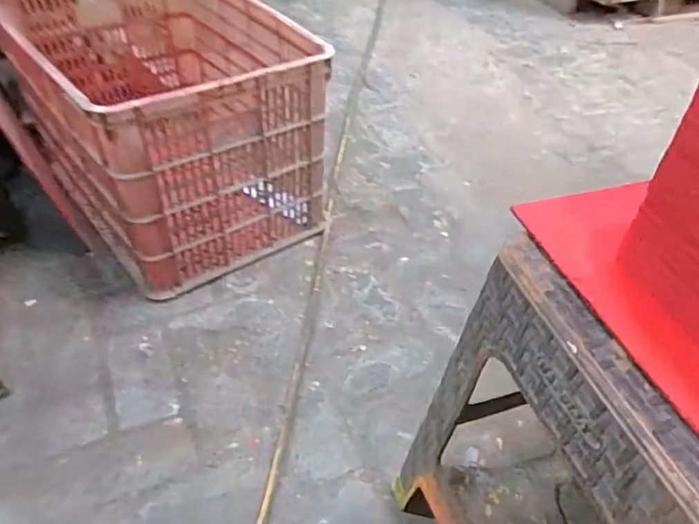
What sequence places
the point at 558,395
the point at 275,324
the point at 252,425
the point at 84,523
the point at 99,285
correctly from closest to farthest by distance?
the point at 558,395 → the point at 84,523 → the point at 252,425 → the point at 275,324 → the point at 99,285

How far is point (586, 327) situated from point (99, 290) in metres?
1.002

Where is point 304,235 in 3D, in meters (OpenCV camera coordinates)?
(-0.096, -0.057, 1.207)

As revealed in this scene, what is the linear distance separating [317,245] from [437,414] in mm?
652

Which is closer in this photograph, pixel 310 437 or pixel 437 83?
pixel 310 437

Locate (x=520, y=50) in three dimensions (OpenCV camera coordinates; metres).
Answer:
(0.646, -0.795, 2.080)

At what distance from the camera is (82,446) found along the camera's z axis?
0.834 metres

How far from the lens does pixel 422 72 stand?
1.893 meters

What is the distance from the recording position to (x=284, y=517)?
740mm

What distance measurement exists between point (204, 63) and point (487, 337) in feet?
4.101

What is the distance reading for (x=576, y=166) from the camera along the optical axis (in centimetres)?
140.6

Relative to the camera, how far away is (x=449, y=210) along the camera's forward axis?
1.282 metres

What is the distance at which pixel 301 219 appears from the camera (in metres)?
1.192

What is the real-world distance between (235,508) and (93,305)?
1.772 feet

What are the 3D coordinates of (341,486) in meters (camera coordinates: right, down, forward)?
(-0.012, 0.326, 0.771)

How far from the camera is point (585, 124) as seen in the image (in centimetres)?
164.5

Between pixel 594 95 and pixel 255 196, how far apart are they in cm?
129.1

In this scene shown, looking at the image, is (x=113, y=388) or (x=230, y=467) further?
(x=113, y=388)

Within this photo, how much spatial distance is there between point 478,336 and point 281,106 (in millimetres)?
657

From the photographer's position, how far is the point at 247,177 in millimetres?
1049

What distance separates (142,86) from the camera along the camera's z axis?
4.856ft

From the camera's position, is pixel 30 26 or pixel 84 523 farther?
pixel 30 26

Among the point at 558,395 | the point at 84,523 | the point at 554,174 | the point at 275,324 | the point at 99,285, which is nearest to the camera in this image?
the point at 558,395
